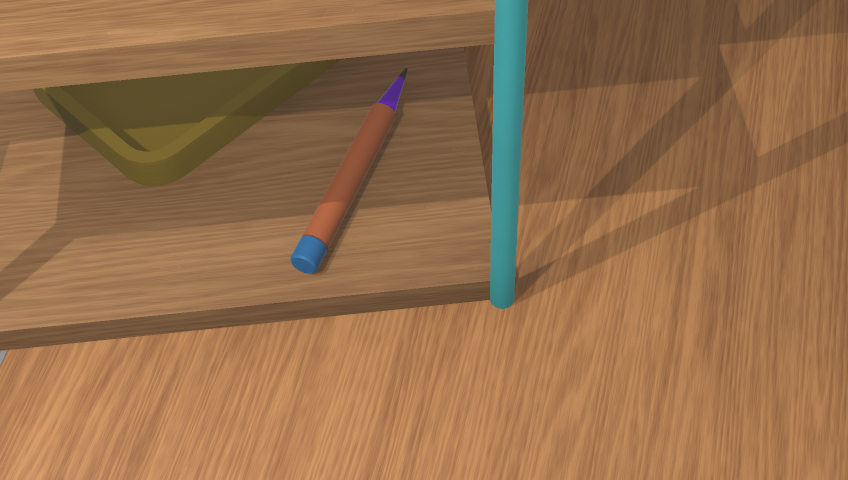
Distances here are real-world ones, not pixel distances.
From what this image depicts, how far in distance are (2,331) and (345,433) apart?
0.549 ft

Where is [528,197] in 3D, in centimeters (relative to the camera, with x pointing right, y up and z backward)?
(5.3, 2.2, -61.1)

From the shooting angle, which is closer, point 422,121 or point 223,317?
point 223,317

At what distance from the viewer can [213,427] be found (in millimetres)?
541

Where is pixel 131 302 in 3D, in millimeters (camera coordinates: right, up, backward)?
(-137, -29, -562)

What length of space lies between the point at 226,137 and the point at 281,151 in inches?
1.15

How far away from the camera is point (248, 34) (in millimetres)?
420

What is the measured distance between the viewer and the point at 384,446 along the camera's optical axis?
532mm

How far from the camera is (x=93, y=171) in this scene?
610mm

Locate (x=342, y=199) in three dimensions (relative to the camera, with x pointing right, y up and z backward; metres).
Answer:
(-0.039, 0.020, -0.578)

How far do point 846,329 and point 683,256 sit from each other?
8.3 centimetres

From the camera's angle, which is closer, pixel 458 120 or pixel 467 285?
pixel 467 285

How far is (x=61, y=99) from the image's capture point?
24.18 inches

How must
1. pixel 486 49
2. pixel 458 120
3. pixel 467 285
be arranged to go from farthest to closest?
pixel 486 49
pixel 458 120
pixel 467 285

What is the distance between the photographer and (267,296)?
0.561 m

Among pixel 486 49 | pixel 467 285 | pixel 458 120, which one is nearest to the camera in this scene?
pixel 467 285

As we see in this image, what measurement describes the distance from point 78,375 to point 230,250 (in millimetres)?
91

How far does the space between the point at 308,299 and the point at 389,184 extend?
0.077 meters

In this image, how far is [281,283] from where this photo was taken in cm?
56.5

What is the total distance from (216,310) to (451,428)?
0.123 m

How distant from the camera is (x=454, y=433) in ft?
1.755

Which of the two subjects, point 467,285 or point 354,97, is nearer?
point 467,285

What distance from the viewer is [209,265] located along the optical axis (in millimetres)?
573
